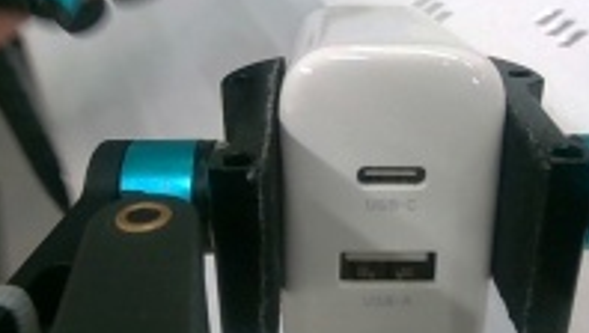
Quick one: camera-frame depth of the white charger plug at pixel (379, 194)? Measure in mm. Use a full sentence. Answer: The white charger plug at pixel (379, 194) sits 97mm from the camera.
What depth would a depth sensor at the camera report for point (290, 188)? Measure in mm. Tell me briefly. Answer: The photo places point (290, 188) at a depth of 100mm.
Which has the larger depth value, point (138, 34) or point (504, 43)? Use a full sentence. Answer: Ranking point (138, 34) and point (504, 43) by depth, the farther comes out as point (138, 34).
